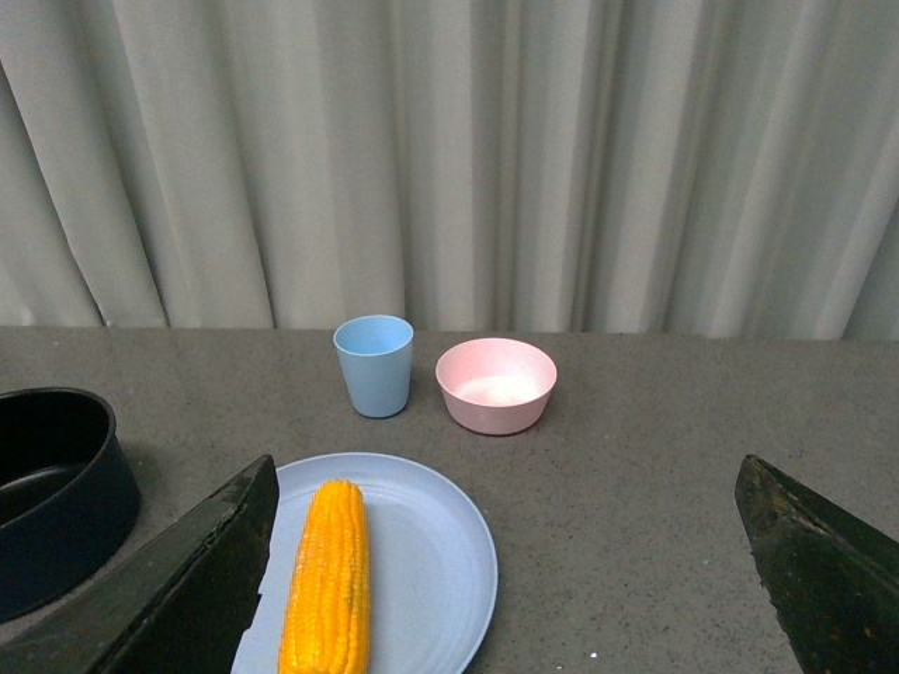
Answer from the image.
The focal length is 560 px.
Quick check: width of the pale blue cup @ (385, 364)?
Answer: That'd be about 6.6 centimeters.
